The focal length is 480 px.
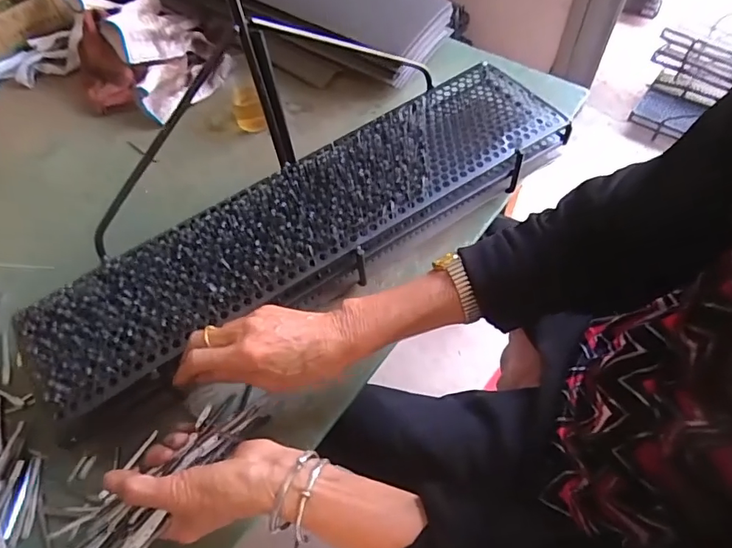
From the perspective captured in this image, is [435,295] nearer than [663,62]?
Yes

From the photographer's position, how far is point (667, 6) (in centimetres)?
167.9

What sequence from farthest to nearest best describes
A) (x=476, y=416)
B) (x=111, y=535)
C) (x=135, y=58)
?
(x=135, y=58)
(x=476, y=416)
(x=111, y=535)

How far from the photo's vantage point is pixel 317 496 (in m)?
0.348

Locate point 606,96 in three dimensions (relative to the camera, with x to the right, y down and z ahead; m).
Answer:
(0.785, -0.577, 1.559)

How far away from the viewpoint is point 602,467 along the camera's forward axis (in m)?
0.396

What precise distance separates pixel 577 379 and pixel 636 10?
1.784 metres

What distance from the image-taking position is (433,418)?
56.2cm

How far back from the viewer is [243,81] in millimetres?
686

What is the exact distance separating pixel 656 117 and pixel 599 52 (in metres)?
0.276

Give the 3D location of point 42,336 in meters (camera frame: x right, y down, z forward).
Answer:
(-0.288, 0.056, 0.441)

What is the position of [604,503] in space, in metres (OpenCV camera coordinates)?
(0.195, 0.187, 0.385)

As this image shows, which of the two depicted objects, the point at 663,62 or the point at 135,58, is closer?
the point at 135,58

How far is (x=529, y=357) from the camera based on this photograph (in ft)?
1.919

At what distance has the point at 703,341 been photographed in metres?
0.296

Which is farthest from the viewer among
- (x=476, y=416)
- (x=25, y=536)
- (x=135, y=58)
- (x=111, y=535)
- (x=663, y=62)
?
(x=663, y=62)

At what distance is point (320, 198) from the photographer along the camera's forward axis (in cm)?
49.6

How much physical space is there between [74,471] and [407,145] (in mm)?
452

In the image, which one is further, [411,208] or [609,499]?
[411,208]

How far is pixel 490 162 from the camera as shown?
52.4 centimetres

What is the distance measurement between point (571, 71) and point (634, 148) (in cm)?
31.8

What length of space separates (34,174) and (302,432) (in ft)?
1.715

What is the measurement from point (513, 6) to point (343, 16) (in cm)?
93.7
